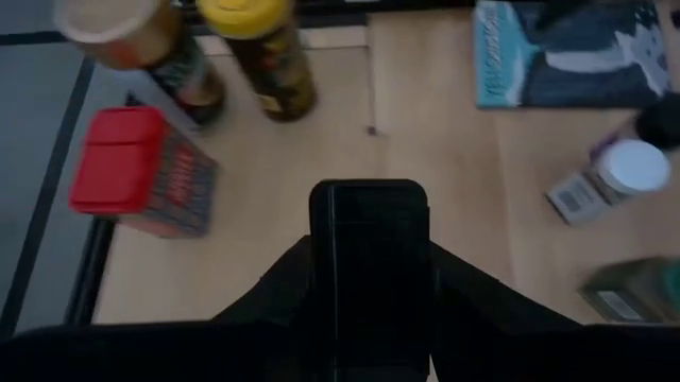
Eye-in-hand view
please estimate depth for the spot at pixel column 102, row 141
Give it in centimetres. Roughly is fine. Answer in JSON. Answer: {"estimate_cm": 20}
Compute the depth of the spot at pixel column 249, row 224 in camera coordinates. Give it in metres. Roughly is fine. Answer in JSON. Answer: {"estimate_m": 0.26}
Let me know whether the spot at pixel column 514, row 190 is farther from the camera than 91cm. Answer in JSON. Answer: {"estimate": false}
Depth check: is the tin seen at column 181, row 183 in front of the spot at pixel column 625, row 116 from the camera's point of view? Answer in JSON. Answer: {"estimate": true}
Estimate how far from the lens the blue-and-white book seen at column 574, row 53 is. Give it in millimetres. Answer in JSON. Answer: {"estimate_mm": 424}
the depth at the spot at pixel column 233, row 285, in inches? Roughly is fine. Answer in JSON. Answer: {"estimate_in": 10}
